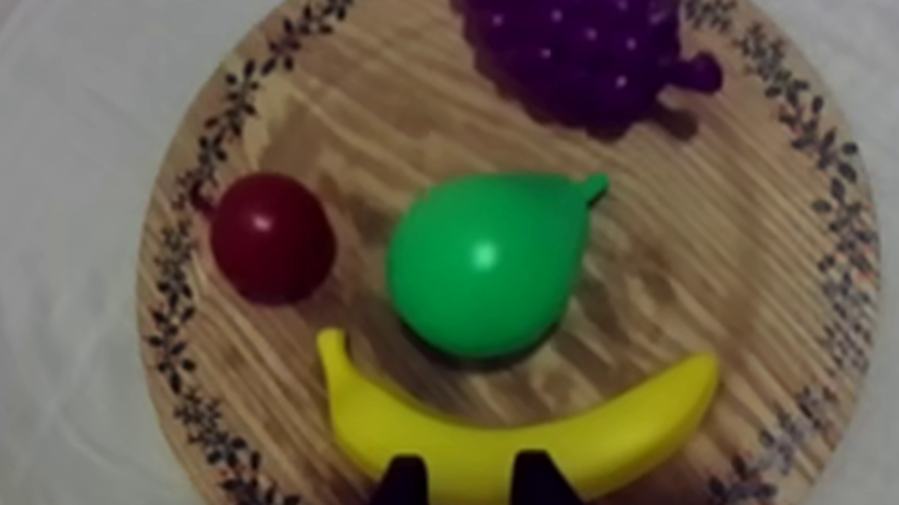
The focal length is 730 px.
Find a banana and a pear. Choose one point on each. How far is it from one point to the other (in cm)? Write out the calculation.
Banana: at (607, 443), depth ≈ 25.1 cm
Pear: at (483, 264), depth ≈ 23.9 cm
Gap across the image ≈ 7.6 cm
Depth gap = 25.1 - 23.9 = 1.2 cm
Straight-line distance = √(gap across the image² + depth gap²) = √(7.6² + 1.2²) = 7.7 cm
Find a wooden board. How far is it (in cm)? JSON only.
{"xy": [347, 102], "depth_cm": 32.9}
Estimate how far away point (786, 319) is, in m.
0.27
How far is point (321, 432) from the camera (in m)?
0.30
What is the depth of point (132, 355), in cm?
33.7
